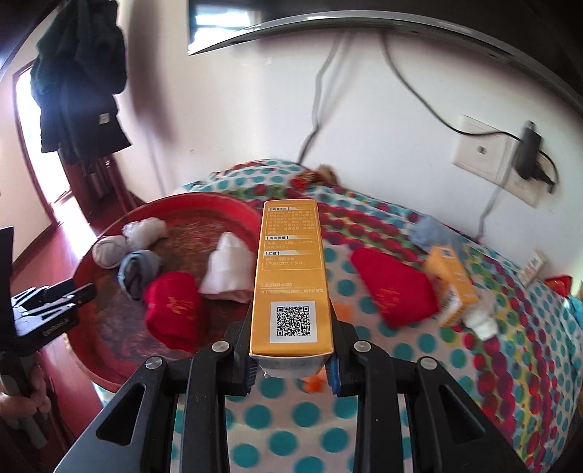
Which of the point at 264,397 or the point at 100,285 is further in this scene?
the point at 100,285

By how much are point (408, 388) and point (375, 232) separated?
0.952 feet

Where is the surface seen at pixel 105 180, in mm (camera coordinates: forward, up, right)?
(1727, 719, -2005)

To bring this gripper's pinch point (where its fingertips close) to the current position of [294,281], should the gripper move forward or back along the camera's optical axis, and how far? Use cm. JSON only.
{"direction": "back", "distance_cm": 3.6}

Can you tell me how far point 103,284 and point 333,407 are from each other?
1.142 feet

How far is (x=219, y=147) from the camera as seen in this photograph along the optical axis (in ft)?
1.92

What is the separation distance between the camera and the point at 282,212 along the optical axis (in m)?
0.12

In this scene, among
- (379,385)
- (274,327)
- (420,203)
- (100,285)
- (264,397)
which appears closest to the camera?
(379,385)

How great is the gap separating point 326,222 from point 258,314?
0.913ft

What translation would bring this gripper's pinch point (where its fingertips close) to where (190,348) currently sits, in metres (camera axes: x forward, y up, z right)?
(0.041, -0.054, -0.090)

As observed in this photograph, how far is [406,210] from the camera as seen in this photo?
36.3cm

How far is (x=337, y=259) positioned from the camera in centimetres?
28.7

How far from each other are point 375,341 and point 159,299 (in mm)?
214

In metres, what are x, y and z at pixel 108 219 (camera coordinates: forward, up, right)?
(1.452, 0.234, -1.575)

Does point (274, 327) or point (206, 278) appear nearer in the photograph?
point (274, 327)

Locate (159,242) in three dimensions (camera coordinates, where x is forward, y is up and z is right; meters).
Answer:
(0.319, 0.007, -0.214)

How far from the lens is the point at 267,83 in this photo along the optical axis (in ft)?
1.24

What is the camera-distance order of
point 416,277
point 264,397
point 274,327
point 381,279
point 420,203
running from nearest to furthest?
point 274,327
point 264,397
point 416,277
point 381,279
point 420,203

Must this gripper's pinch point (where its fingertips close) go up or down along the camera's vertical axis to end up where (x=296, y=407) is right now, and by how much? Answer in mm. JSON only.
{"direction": "down", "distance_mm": 103}

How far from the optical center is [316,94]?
0.34 meters

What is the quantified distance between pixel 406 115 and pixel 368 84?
8.0 centimetres

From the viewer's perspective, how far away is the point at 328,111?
0.35 meters

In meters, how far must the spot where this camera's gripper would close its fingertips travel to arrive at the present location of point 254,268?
0.12

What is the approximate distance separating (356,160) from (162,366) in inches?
16.25

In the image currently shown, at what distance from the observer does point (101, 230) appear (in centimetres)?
135.6

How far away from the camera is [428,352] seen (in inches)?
7.32

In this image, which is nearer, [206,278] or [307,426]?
[307,426]
